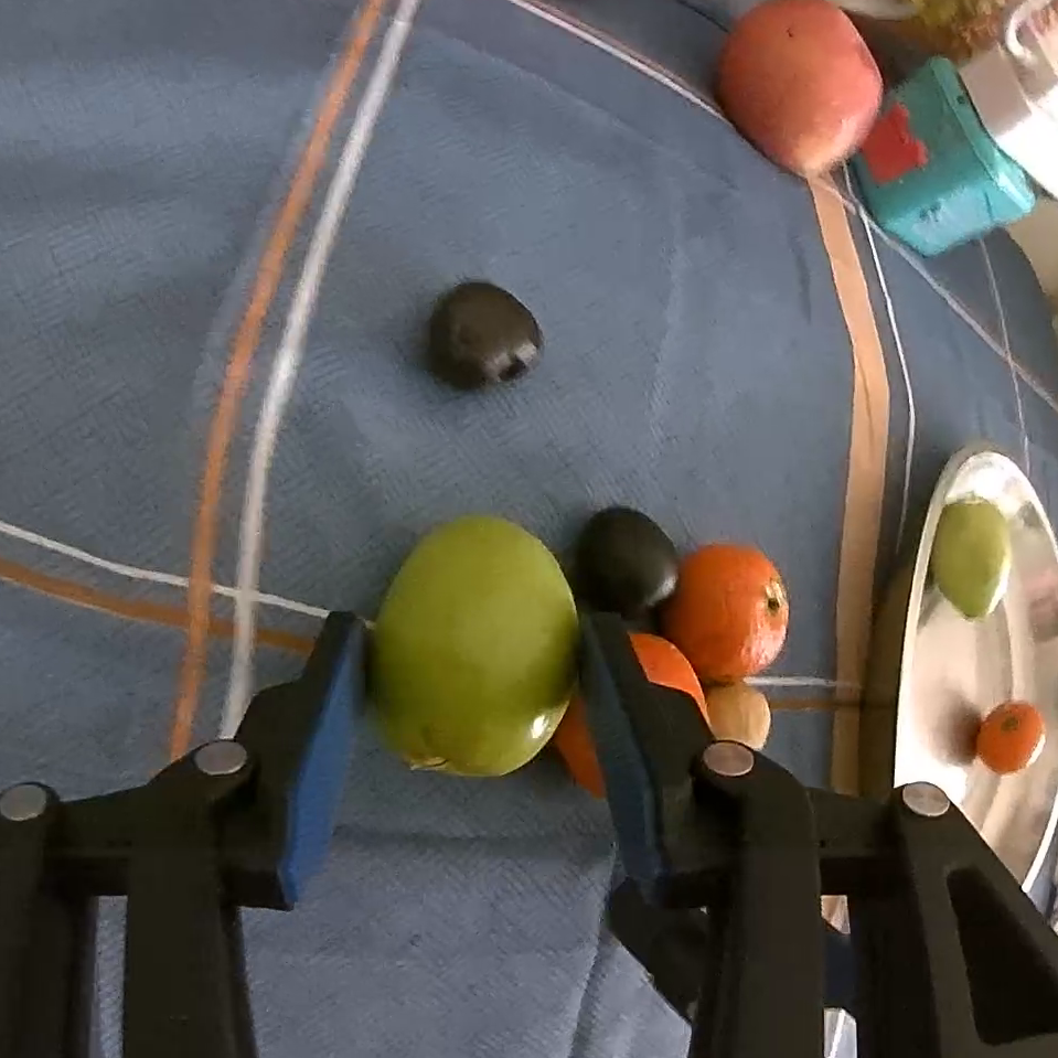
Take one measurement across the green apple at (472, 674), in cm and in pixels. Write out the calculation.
True span ≈ 4.8 cm
Opposite edges: (468, 776), (480, 515)
Span in pixels = √((480 − 468)² + (776 − 515)²) = 261 px
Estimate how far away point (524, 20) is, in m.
0.203
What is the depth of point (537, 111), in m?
0.191
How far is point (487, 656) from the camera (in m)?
0.110
